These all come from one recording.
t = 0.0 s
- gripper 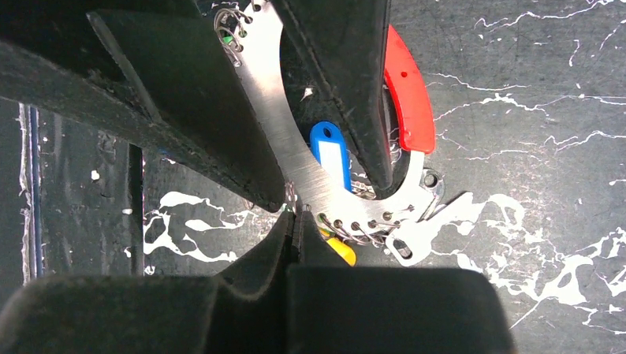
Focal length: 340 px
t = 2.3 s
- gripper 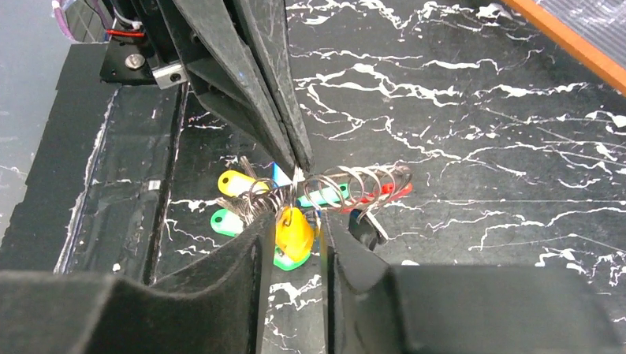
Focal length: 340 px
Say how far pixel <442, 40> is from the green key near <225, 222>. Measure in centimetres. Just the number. 31.4
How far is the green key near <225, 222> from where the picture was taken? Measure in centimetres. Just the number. 28.6
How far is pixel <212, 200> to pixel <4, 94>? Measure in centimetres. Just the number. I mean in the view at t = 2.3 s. 24.9
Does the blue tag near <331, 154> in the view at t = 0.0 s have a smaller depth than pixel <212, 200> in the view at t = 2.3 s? yep
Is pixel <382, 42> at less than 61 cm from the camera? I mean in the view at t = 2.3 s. yep
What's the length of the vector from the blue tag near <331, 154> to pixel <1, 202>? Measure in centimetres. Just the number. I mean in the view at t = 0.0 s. 20.9
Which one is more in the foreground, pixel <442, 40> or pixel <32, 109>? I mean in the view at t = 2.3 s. pixel <32, 109>
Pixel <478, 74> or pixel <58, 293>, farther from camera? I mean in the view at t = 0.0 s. pixel <478, 74>
